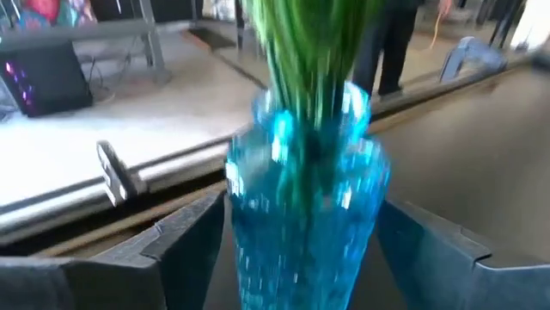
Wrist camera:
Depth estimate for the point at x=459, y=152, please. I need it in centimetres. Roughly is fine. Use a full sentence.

Relative to the camera, the point at x=459, y=152 sits at a depth of 30 cm.

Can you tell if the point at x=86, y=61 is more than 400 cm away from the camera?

no

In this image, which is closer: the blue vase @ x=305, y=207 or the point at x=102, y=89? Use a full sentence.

From the camera's viewpoint, the closer of the blue vase @ x=305, y=207 and the point at x=102, y=89 is the blue vase @ x=305, y=207.

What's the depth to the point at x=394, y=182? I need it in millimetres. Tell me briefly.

The point at x=394, y=182 sits 257 mm from the camera.

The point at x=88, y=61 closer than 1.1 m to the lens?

no

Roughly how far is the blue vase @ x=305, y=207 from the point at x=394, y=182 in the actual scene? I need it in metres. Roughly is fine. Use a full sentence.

The real-world distance between the blue vase @ x=305, y=207 and the point at x=394, y=182 is approximately 0.20 m.

